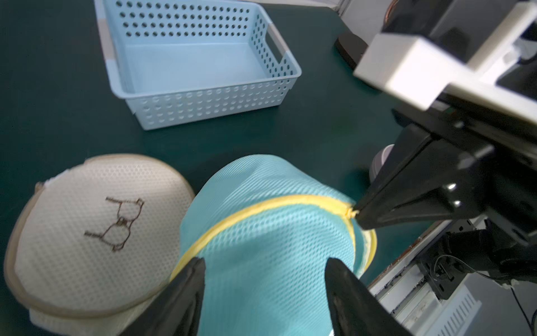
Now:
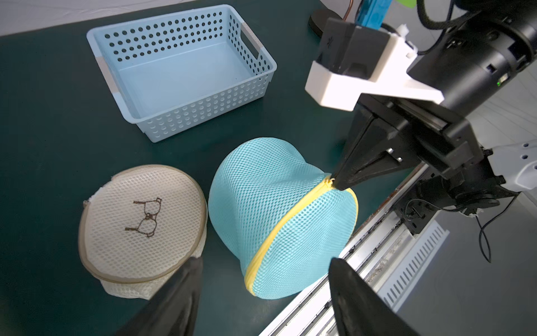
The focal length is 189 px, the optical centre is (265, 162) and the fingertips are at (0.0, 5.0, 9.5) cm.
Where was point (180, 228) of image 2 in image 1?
[160, 246]
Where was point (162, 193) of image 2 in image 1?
[147, 194]
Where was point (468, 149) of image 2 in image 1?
out of view
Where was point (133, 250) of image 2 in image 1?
[87, 267]
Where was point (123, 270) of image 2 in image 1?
[64, 296]
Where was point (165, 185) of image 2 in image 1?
[152, 185]
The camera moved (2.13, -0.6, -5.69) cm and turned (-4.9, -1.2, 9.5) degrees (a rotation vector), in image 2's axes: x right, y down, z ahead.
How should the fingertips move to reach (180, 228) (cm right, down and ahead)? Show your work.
Match in image 1: (160, 246)
Lens distortion: small
Without the rotation = (160, 246) rotated by (4.9, 1.2, -9.5) degrees = (182, 241)
Shift in y = 241 − 228 = 13 px
Pixels from centre = 241 − 162 = 79 px
Depth = (focal length × move down − pixels from centre × move ahead) ÷ shift = (189 × (-0.6) − 79 × (-5.69)) ÷ 13 = (-113.4 − (-449.51)) ÷ 13 = 336.11 ÷ 13 = 25.9 cm
Right of the camera ≈ -11.6 cm
Down from the camera ≈ 8.5 cm
From the fingertips = (right, down, depth) − fingertips = (-11.6, 8.5, 25.9) − (0.0, 5.0, 9.5) = (-11.6, 3.5, 16.4) cm
Between the fingers? no
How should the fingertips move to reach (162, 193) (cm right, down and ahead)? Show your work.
Match in image 1: (147, 194)
Lens distortion: small
Without the rotation = (147, 194) rotated by (4.9, 1.2, -9.5) degrees = (159, 195)
Shift in x = 159 − 162 = -3 px, too small to triangulate
Depth by eye ≈ 28.5 cm
Right of the camera ≈ -15.5 cm
Down from the camera ≈ 4.4 cm
From the fingertips = (right, down, depth) − fingertips = (-15.5, 4.4, 28.5) − (0.0, 5.0, 9.5) = (-15.5, -0.6, 19.0) cm
Between the fingers? no
